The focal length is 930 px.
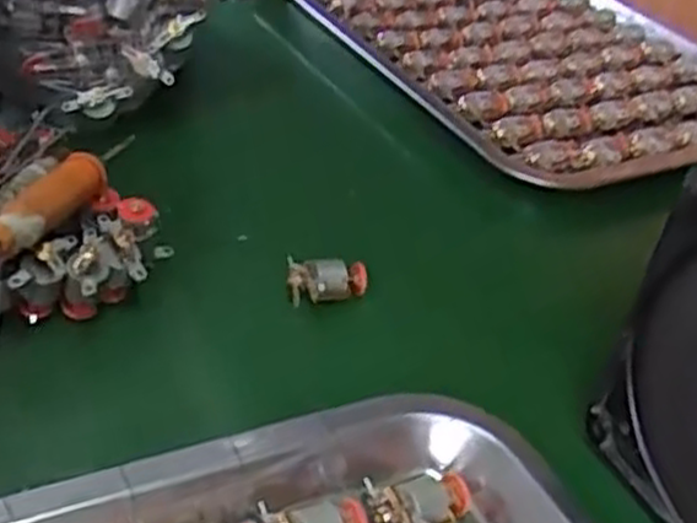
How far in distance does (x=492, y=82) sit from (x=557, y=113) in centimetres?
4.8

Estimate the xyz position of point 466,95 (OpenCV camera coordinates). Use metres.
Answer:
(0.071, -0.099, 0.554)

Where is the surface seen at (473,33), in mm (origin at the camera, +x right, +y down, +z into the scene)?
(85, -155, 632)

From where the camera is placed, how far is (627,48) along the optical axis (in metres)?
0.65

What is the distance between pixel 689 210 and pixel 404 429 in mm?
118

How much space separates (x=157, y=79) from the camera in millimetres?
476

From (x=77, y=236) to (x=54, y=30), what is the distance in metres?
0.14

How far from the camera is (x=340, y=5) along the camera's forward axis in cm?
64.2

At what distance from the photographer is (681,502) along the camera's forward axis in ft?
1.03

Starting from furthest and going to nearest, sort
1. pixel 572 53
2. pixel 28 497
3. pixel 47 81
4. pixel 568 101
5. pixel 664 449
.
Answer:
pixel 572 53, pixel 568 101, pixel 47 81, pixel 664 449, pixel 28 497

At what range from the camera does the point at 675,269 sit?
0.30 metres

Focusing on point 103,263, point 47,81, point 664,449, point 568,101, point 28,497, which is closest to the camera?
point 28,497

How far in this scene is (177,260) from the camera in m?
0.41

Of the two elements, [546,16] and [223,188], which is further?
[546,16]

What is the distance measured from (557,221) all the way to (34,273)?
266 millimetres

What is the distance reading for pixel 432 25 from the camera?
640 millimetres

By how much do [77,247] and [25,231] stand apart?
0.088 ft

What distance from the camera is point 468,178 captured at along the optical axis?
0.49 meters

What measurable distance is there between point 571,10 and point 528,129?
21.1cm

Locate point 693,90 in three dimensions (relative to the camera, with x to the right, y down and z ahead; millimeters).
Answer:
(223, -111, 606)

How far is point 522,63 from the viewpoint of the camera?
0.60 metres

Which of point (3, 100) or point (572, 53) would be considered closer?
point (3, 100)
